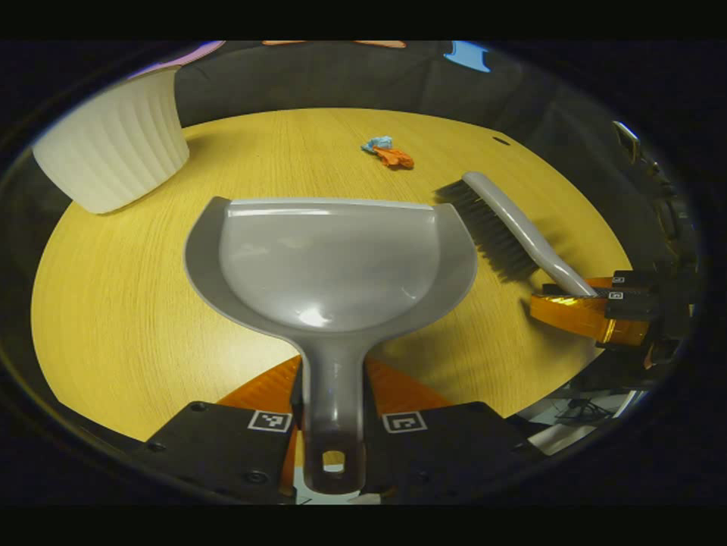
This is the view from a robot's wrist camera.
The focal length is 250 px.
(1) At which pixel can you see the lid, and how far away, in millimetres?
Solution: not in this picture
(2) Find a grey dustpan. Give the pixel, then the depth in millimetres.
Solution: (x=330, y=262), 183 millimeters
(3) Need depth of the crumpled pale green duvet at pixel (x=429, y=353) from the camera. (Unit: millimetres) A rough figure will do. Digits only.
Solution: no crumpled pale green duvet in view
